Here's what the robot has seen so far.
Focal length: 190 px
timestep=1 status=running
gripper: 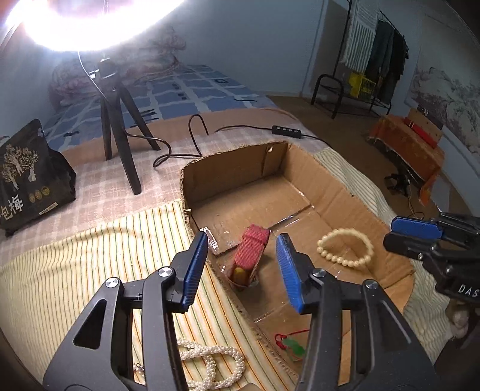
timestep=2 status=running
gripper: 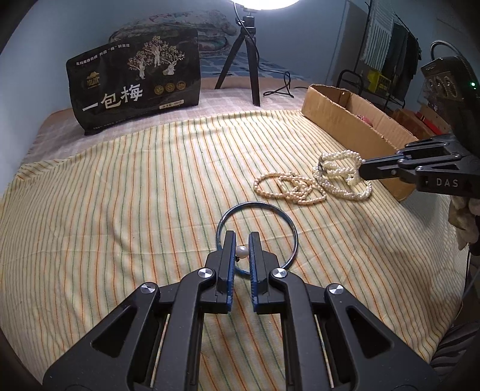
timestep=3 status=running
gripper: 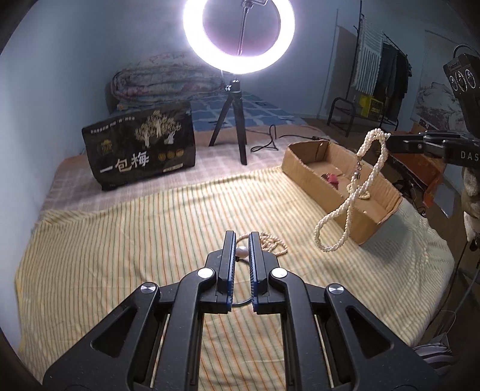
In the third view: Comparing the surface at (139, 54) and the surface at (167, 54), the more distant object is the surface at (139, 54).
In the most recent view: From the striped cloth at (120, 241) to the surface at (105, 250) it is 1.2 inches.
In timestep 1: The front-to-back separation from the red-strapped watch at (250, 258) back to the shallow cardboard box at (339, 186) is 2.4 inches.
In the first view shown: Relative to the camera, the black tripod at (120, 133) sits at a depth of 8.3 inches.
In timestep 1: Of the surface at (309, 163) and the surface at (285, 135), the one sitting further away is the surface at (285, 135).
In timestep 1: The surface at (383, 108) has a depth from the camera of 83.1 inches.
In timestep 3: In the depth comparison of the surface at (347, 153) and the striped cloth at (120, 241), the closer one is the striped cloth at (120, 241).
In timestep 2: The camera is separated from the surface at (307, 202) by 7.0 inches.
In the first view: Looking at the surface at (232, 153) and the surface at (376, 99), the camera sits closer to the surface at (232, 153).
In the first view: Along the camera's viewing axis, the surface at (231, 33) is 43.9 inches out.
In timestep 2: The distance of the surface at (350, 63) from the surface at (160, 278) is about 106.9 inches.
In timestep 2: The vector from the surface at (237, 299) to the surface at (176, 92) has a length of 12.5 inches.
